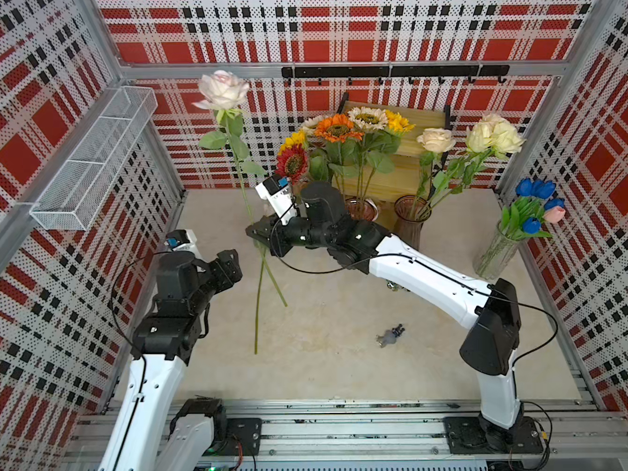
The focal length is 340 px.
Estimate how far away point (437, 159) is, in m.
0.829
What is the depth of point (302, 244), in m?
0.644
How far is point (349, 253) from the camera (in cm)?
56.4
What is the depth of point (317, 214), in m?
0.575
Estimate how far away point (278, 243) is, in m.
0.629
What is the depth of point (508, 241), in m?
0.866
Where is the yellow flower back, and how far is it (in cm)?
(299, 136), 75.4 cm
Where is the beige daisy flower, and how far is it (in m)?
(371, 121), 0.749 m
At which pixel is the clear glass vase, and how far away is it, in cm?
(503, 250), 90.3 cm
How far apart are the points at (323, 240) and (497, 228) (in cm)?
54.0
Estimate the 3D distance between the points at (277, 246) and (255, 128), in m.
0.596
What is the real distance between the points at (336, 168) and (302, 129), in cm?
12.3
